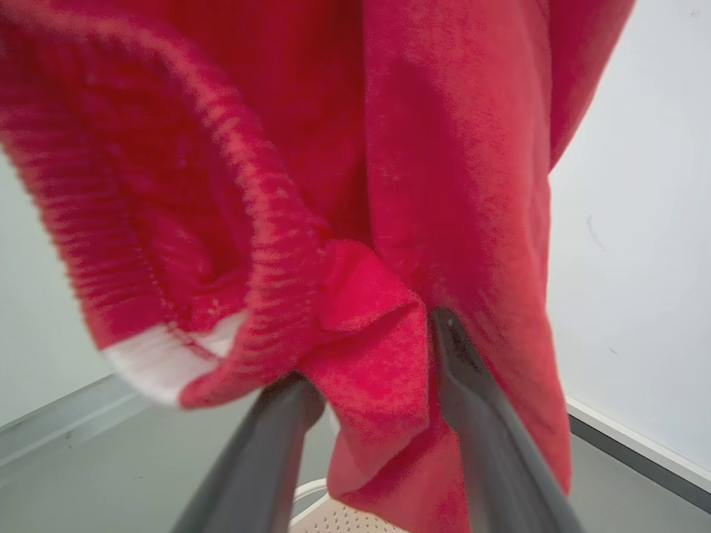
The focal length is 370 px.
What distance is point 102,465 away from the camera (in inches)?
21.50

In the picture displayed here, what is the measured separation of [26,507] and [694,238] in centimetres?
91.6

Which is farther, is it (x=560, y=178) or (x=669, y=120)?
(x=560, y=178)

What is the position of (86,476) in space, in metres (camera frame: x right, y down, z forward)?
(-0.396, 0.308, 0.528)

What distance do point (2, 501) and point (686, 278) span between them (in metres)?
0.945

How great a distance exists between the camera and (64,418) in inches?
24.20

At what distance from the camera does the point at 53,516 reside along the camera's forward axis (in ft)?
1.512

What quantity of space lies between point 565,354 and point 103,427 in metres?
0.801

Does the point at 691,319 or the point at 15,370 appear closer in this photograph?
the point at 691,319

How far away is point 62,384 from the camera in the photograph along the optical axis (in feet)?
1.969

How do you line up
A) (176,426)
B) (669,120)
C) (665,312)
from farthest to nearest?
(176,426) → (665,312) → (669,120)

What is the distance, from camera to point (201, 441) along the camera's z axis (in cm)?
55.6

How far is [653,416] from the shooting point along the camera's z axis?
0.488m

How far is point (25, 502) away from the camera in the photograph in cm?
48.4

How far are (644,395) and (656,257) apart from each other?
0.226 meters

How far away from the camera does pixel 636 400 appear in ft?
1.648

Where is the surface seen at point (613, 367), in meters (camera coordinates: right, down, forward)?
(0.400, 0.157, 0.517)

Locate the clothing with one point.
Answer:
(367, 325)
